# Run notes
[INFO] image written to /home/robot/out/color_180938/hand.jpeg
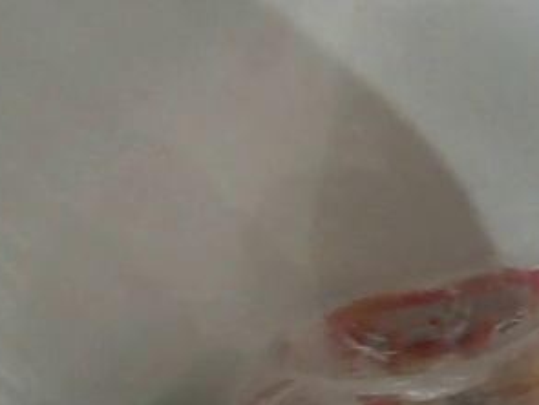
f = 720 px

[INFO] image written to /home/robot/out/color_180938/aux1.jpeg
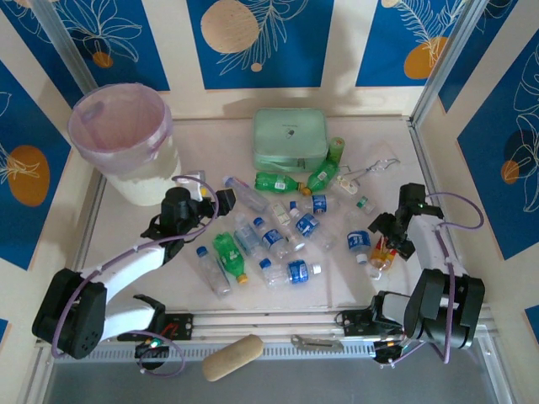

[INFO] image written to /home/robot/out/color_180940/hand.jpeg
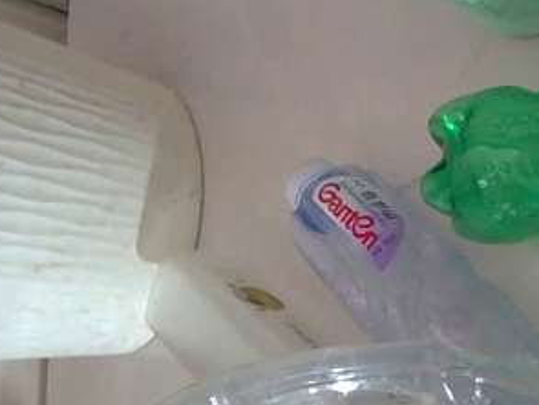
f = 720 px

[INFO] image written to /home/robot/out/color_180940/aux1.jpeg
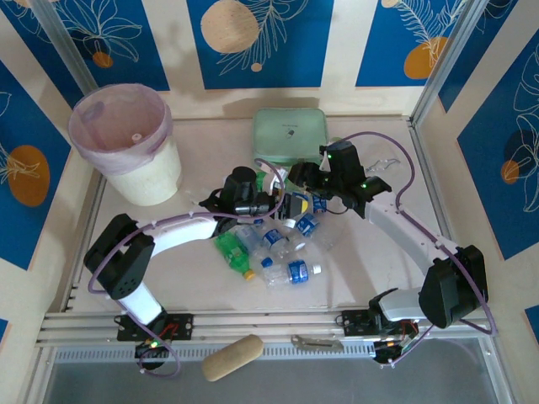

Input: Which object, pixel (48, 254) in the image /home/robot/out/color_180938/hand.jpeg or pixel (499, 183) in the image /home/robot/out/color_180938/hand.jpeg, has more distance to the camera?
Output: pixel (48, 254) in the image /home/robot/out/color_180938/hand.jpeg
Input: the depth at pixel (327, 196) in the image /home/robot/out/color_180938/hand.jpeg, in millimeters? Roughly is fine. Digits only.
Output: 132
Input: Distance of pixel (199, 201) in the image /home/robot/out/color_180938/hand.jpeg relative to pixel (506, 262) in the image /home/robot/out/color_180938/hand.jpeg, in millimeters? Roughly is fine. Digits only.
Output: 58
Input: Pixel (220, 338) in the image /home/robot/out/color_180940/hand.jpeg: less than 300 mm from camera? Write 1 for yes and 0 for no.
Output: 0
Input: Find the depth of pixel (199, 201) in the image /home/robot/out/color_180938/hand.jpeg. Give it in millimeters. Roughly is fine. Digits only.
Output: 139
